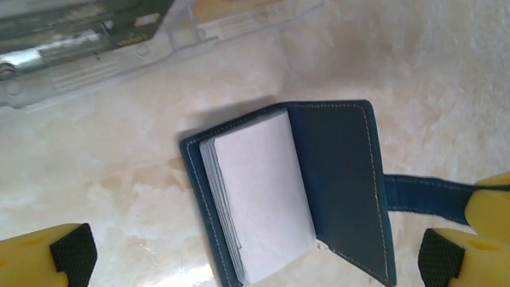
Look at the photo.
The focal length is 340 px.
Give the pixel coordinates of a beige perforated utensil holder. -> Not in frame.
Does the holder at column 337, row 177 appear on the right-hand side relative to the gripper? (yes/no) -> Yes.
